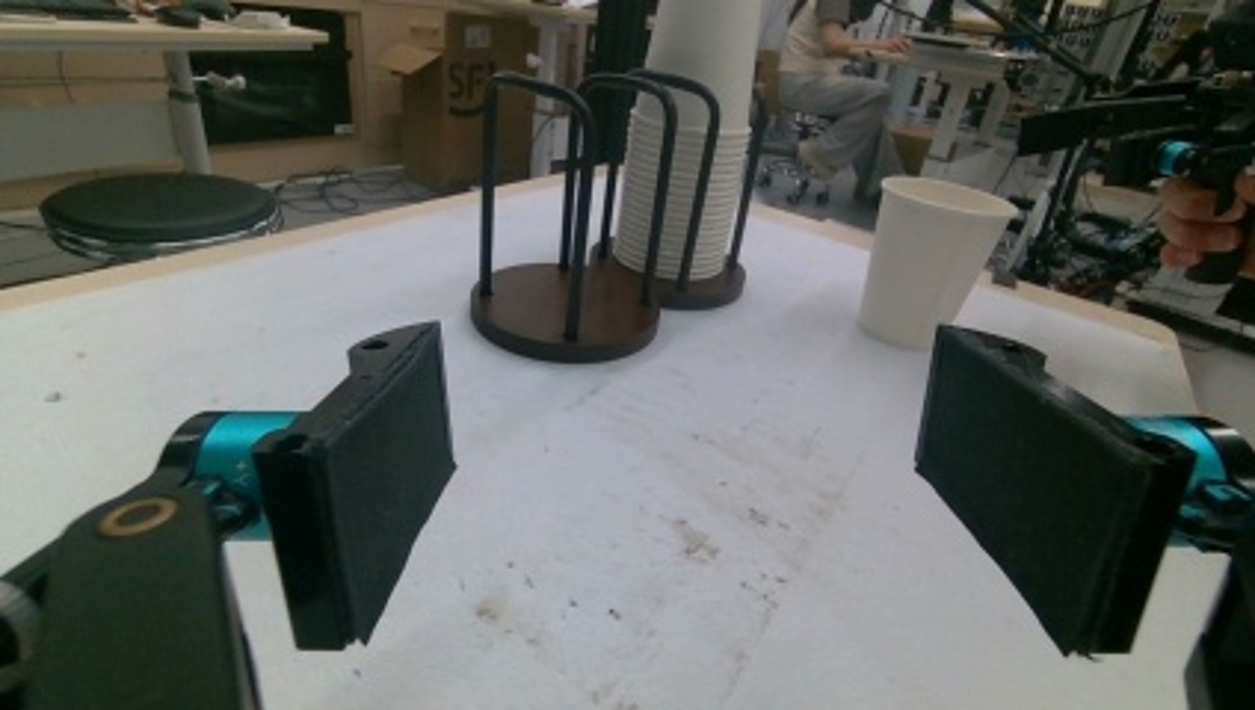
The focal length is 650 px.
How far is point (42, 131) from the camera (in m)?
1.454
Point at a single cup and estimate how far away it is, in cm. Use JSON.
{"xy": [930, 264], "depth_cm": 36.8}
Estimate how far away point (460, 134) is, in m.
2.591
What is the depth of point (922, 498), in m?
0.271
